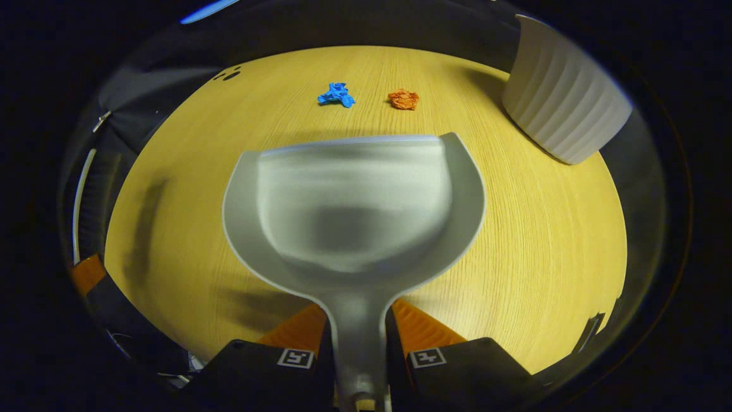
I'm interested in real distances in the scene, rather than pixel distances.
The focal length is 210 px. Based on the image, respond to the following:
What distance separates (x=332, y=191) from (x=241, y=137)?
0.166m

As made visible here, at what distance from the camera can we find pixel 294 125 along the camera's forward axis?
0.218 meters

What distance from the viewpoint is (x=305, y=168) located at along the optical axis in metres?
0.184

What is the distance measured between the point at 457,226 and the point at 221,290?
0.708ft

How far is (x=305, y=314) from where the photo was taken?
0.106 metres

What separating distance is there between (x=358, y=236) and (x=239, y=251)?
93mm

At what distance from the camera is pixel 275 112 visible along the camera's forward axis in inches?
9.20

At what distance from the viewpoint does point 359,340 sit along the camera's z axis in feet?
0.285

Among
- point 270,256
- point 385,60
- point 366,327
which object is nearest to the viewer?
point 366,327

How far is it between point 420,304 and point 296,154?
0.617 feet

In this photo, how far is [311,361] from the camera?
0.057 m

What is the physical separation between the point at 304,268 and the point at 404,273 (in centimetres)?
7.9

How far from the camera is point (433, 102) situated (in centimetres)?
23.8

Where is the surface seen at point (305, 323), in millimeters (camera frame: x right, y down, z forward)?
(-35, 78, 96)

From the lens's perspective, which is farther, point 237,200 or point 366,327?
point 237,200

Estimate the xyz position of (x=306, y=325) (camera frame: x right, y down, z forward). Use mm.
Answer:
(-34, 78, 94)

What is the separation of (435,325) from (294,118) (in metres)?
0.278

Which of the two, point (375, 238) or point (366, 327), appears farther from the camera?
point (375, 238)

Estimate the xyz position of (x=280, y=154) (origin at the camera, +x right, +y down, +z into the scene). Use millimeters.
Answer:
(-86, -59, 185)

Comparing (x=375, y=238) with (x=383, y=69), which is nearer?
(x=375, y=238)

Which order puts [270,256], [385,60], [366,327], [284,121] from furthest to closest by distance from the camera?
[385,60] → [284,121] → [270,256] → [366,327]

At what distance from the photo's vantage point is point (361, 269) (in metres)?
0.147

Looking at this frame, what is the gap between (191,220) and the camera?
0.541 feet
